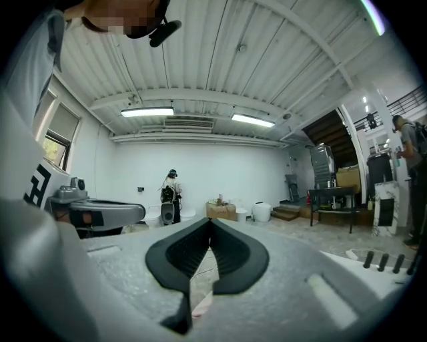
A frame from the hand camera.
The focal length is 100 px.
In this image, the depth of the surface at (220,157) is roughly 3.2 m.
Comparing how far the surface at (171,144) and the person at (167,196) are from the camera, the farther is the surface at (171,144).
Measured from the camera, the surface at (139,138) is 2.5 m away.
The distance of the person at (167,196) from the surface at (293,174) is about 4.7 m.
